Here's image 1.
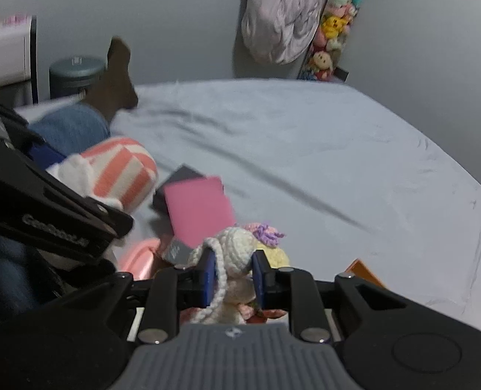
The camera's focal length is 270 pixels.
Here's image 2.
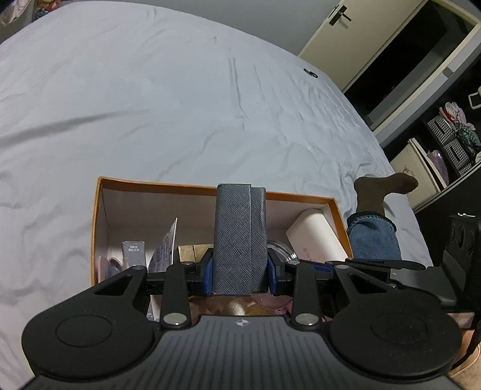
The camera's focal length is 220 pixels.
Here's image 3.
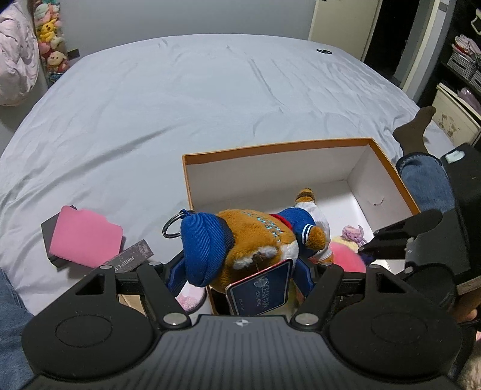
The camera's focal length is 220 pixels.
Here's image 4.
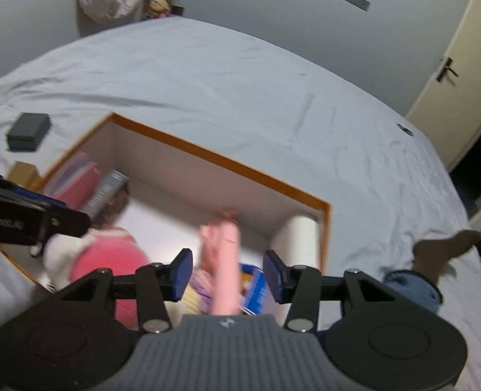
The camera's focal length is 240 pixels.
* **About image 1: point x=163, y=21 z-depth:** 109 cm
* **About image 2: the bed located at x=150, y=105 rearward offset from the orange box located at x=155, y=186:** 15 cm
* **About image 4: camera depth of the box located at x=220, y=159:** 25 cm
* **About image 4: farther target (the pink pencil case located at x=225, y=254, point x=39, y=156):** point x=39, y=156
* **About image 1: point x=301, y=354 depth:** 5 cm
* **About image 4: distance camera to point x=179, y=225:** 30 cm
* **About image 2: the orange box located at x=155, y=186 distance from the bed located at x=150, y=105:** 23 cm
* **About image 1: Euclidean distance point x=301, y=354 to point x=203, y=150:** 41 cm
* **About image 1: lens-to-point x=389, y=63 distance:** 149 cm
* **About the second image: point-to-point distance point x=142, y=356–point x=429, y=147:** 172 cm
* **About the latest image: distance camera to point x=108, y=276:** 7 cm
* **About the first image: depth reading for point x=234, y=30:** 135 cm
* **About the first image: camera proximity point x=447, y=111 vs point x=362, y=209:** point x=362, y=209
